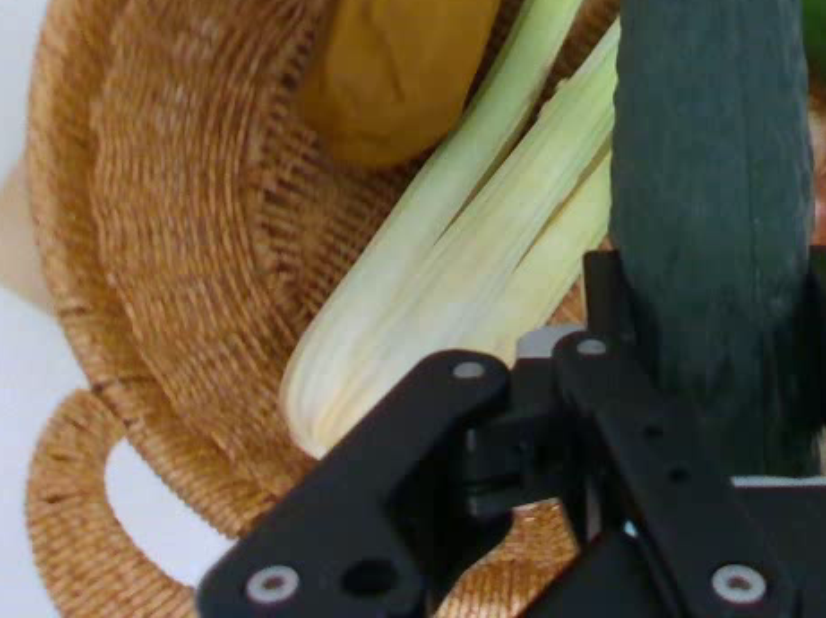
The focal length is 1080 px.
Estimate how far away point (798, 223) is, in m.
0.179
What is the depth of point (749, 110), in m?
0.179
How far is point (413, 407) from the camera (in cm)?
13.6
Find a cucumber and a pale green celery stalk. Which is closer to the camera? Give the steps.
Cucumber: at (710, 129), depth: about 17.8 cm
Pale green celery stalk: at (504, 103), depth: about 34.5 cm
Depths: 17.8 < 34.5
Closer: cucumber
